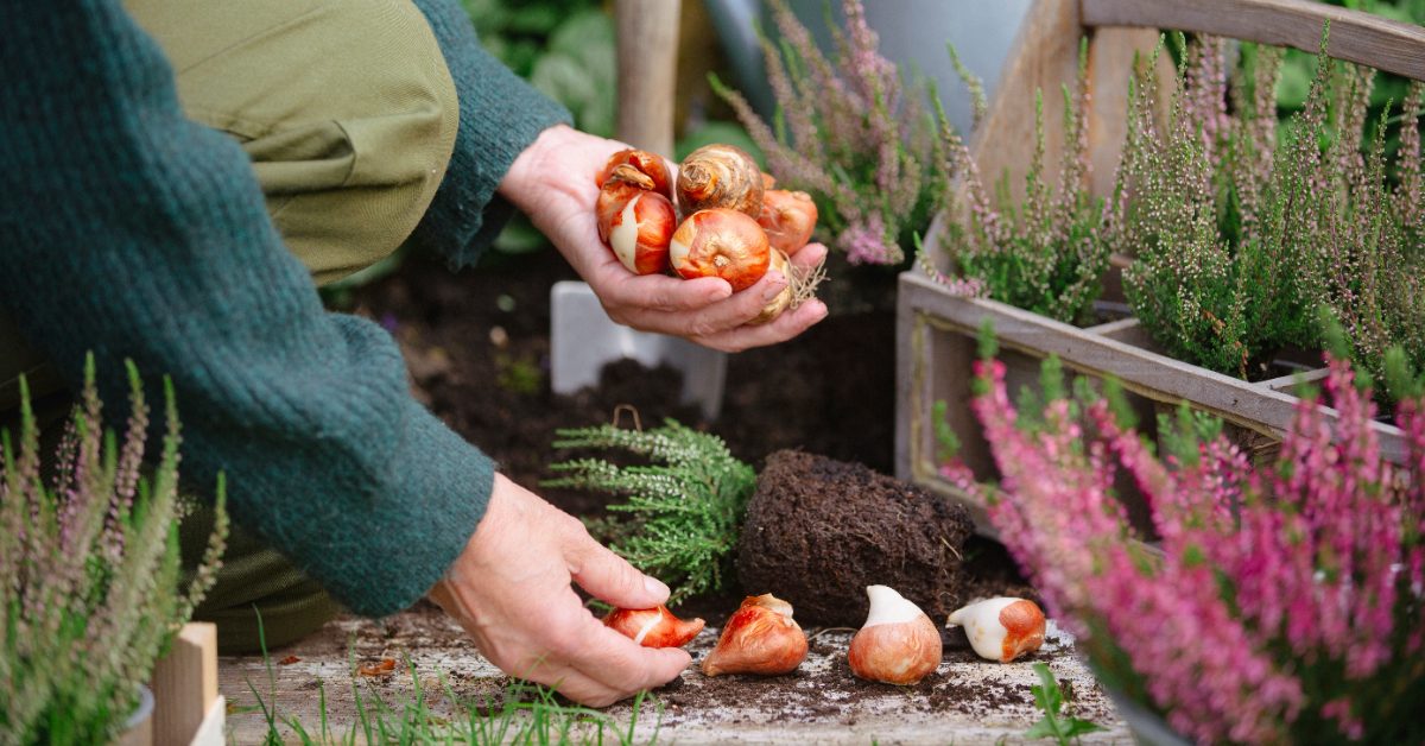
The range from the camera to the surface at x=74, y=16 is 805 millimeters.
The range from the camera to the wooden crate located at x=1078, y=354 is 1061 millimeters.
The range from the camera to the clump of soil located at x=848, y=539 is 1035 millimeters.
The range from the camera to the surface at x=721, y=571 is 1100 millimeters.
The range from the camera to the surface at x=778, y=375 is 1384 millimeters.
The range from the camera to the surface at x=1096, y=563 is 803 millimeters.
